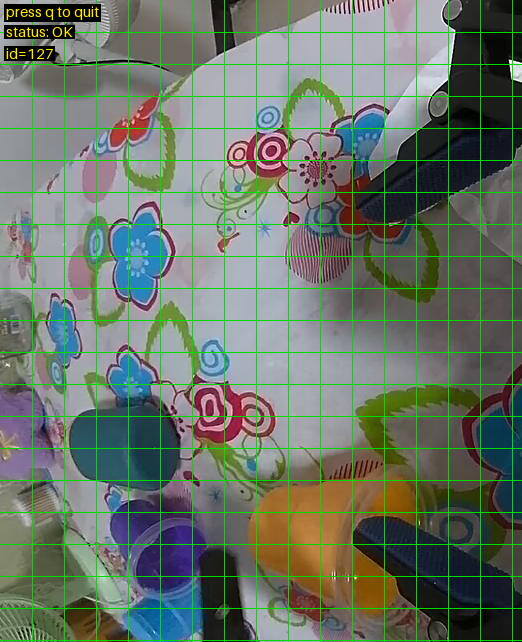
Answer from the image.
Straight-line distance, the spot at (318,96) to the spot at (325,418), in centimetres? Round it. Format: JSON {"value_cm": 17}
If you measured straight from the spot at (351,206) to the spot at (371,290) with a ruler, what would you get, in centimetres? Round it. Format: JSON {"value_cm": 4}
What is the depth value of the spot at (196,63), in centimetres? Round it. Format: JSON {"value_cm": 85}
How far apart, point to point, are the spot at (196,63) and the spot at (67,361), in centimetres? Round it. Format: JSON {"value_cm": 87}
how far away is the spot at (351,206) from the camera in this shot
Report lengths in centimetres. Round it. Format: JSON {"value_cm": 18}
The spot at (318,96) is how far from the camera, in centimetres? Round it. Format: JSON {"value_cm": 18}
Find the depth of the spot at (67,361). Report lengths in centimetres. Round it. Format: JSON {"value_cm": 39}
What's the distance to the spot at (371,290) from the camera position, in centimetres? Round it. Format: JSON {"value_cm": 18}
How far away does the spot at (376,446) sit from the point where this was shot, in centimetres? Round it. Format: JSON {"value_cm": 19}
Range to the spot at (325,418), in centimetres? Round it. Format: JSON {"value_cm": 20}
